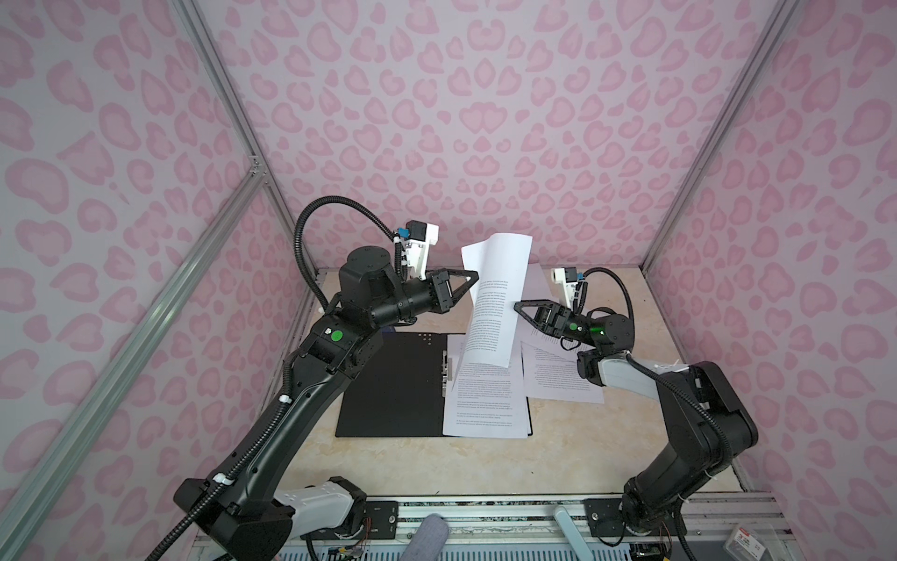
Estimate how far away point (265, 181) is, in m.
0.953
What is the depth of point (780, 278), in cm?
75.8
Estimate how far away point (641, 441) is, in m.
0.856
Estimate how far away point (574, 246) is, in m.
1.207
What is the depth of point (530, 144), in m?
0.943
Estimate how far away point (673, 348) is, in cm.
105.3
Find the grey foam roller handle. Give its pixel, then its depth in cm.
(430, 540), 69.8 cm
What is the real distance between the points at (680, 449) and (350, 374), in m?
0.477
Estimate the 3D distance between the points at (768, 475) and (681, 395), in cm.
55.7
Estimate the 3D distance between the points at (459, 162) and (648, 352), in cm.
76.9
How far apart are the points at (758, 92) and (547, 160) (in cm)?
47.8
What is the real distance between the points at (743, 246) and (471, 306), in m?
0.727
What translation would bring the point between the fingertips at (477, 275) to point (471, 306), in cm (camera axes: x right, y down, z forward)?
-1.0, 5.4, 0.4
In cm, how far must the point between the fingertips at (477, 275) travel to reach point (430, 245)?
10.5
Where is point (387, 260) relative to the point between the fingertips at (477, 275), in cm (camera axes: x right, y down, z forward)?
-12.4, -1.1, -14.1
